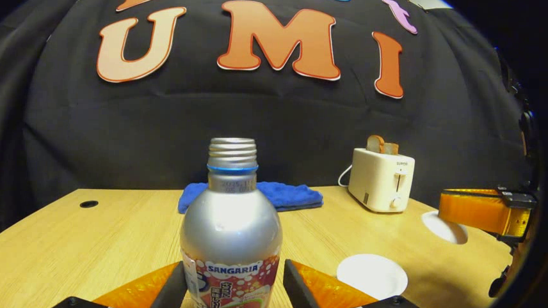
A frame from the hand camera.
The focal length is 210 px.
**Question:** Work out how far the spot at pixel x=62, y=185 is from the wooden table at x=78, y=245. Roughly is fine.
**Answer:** Approximately 0.48 metres.

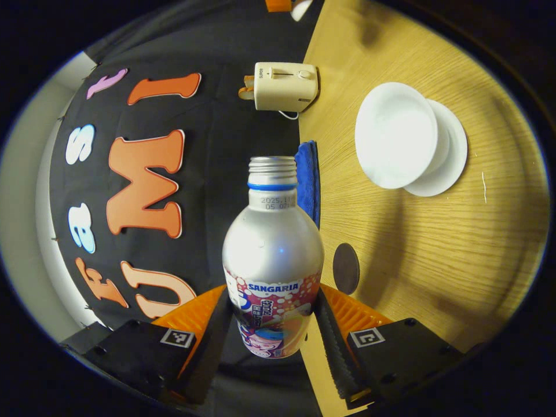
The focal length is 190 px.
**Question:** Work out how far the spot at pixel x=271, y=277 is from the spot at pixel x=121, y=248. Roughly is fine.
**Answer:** Approximately 0.68 metres.

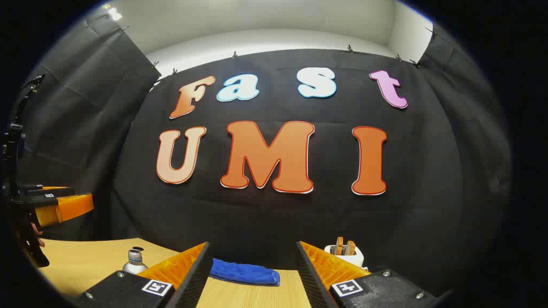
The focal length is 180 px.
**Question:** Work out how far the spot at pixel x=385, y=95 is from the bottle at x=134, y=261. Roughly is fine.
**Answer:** Approximately 1.11 metres.

